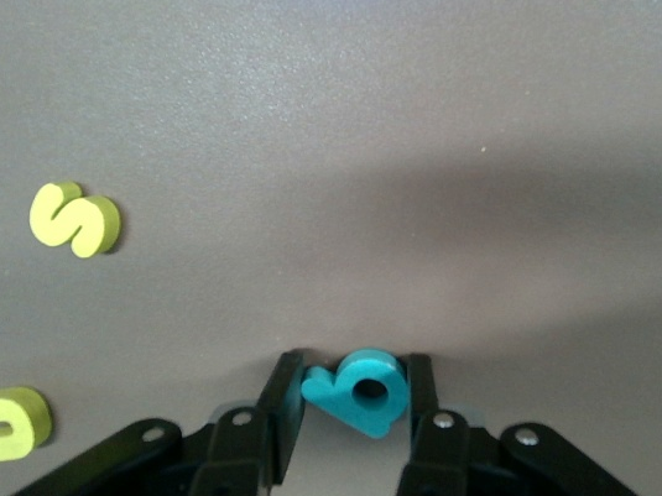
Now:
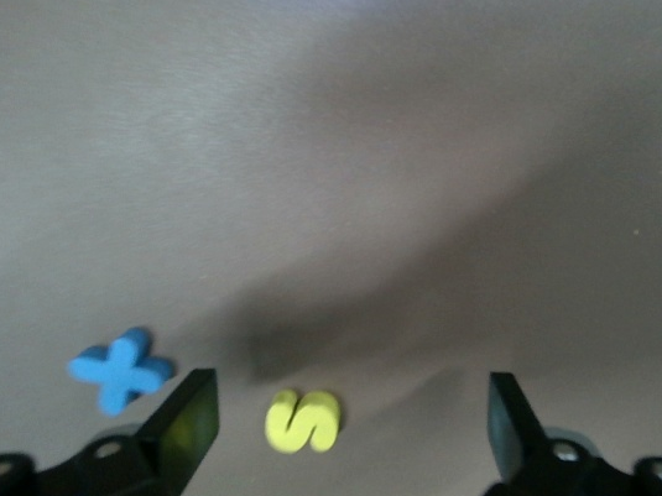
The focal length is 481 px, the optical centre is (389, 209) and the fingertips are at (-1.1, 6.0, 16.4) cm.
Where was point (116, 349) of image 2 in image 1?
out of view
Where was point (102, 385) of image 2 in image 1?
out of view
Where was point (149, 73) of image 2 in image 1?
out of view
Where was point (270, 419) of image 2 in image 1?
[38, 199]
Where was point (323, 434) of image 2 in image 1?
[85, 236]
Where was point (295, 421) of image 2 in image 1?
[62, 211]
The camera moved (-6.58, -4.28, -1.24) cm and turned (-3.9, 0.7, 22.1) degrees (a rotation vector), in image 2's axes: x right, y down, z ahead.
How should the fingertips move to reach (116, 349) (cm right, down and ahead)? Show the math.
Same point in image 1: out of view, so can't triangulate
Estimated depth ≈ 15.7 cm
Right of the camera = (x - centre x) · depth / focal length = (116 - 389) · 15.7 / 481 = -8.9 cm
Down from the camera = (y - centre y) · depth / focal length = (349 - 209) · 15.7 / 481 = 4.6 cm
From the fingertips = (right, down, depth) - fingertips = (-8.9, 4.6, 15.7) - (-1.1, 6.0, 16.4) = (-7.8, -1.4, -0.7) cm
If I closed now, would that point be between the fingertips? no
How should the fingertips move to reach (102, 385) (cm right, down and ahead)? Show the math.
Same point in image 1: out of view, so can't triangulate
Estimated depth ≈ 16.1 cm
Right of the camera = (x - centre x) · depth / focal length = (102 - 389) · 16.1 / 481 = -9.6 cm
Down from the camera = (y - centre y) · depth / focal length = (385 - 209) · 16.1 / 481 = 5.9 cm
From the fingertips = (right, down, depth) - fingertips = (-9.6, 5.9, 16.1) - (-1.1, 6.0, 16.4) = (-8.5, -0.1, -0.3) cm
If I closed now, would that point be between the fingertips? no
